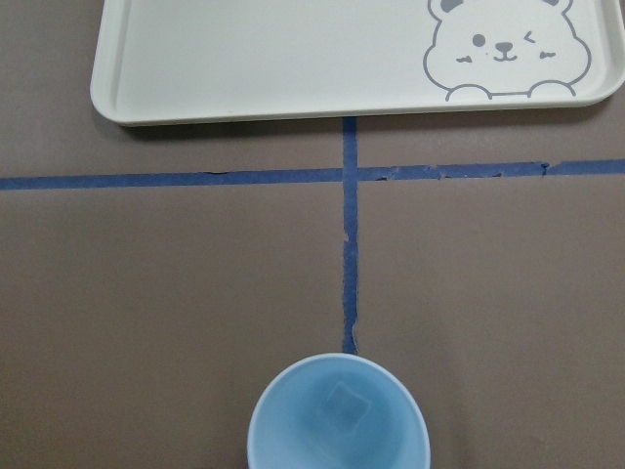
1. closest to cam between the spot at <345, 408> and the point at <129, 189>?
the spot at <345, 408>
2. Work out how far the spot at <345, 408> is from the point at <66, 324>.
0.196 metres
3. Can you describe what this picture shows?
A light blue cup and a white tray with a winking cartoon bear sit on a brownish-grey surface marked with crossing strips of blue tape.
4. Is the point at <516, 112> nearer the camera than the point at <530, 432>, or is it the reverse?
the point at <530, 432>
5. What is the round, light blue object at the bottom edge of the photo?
A cup
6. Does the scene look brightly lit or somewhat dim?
Somewhat dim
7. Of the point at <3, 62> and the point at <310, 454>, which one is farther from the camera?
the point at <3, 62>
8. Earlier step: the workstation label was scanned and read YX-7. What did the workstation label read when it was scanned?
YX-7
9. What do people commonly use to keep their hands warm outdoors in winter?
Gloves or mittens
